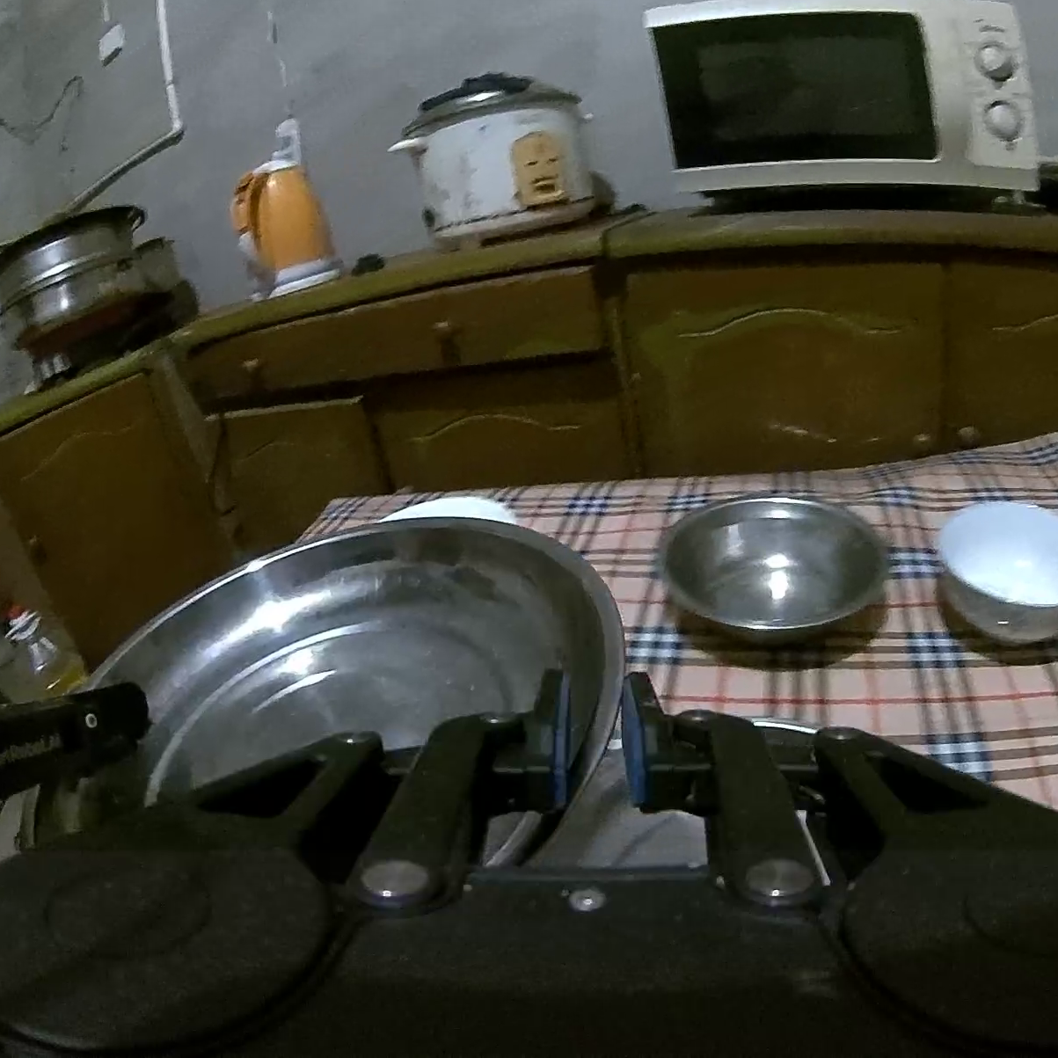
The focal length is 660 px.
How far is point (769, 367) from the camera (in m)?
0.715
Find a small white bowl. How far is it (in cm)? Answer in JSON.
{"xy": [1019, 571], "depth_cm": 41.1}
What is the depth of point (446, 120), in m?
0.784
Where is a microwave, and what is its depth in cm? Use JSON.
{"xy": [839, 90], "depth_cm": 58.8}
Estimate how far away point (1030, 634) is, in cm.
35.0
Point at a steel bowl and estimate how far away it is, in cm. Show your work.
Location: (773, 562)
Opposite edges: (663, 574), (888, 566)
Size in the image = √((888 − 663)² + (574 − 566)²) = 225 px
True size ≈ 15.9 cm
Depth = focal length × true size / size in the image = 660 × 15.9 / 225 = 46.6 cm
